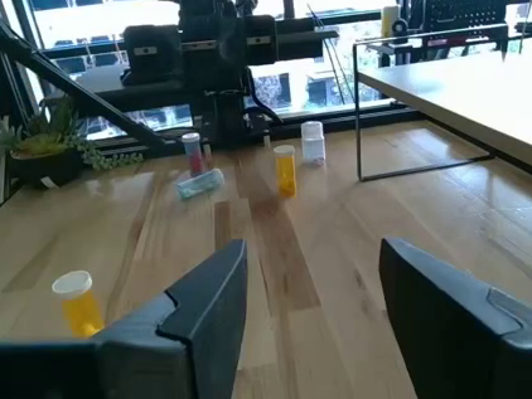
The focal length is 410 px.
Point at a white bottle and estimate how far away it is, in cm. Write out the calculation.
Location: (314, 154)
Opposite edges: (313, 121), (313, 164)
Size in the image = 164 - 121 = 43 px
Real size ≈ 6.5 cm
Depth = focal length * real size / size in the image = 410 * 6.5 / 43 = 62.0 cm
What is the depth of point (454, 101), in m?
0.334
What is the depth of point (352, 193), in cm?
52.1
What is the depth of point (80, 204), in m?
0.568
